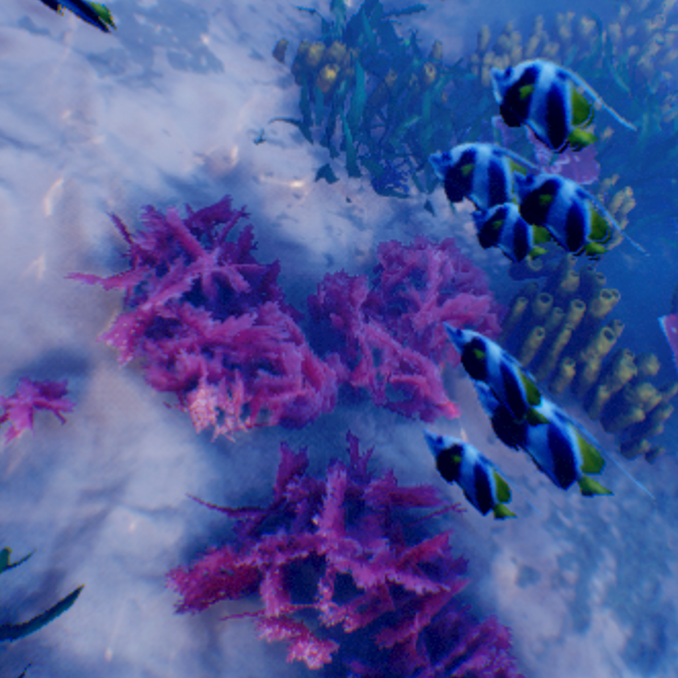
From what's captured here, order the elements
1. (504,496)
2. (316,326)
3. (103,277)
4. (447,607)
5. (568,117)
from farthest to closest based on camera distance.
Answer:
(316,326) > (103,277) > (447,607) > (504,496) > (568,117)

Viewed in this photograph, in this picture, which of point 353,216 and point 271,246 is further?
point 353,216

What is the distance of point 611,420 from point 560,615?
67.3 inches

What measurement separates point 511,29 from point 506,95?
657 cm

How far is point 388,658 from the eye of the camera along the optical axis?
13.5ft

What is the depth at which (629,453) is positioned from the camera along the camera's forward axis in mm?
5500

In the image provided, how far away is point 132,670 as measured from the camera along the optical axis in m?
3.99

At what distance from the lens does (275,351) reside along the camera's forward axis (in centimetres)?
468

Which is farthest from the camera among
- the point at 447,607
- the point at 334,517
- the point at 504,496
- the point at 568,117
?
the point at 447,607

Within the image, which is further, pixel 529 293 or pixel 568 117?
pixel 529 293

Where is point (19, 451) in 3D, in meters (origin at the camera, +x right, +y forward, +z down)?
(-1.95, 4.23, 0.64)

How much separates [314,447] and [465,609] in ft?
4.59

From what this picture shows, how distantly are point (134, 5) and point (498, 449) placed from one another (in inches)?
209

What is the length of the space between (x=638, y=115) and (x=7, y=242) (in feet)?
21.9

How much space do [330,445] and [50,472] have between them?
1.81m

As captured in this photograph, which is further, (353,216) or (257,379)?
(353,216)

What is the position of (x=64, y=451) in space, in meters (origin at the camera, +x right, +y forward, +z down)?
(-1.70, 4.31, 0.66)

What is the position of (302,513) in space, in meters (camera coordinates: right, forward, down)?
(-0.21, 4.06, 0.97)

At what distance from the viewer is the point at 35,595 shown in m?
3.99

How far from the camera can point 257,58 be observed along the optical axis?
656 centimetres

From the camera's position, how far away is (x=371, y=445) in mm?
4732

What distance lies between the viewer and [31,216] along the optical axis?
483 centimetres

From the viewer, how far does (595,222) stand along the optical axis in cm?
231
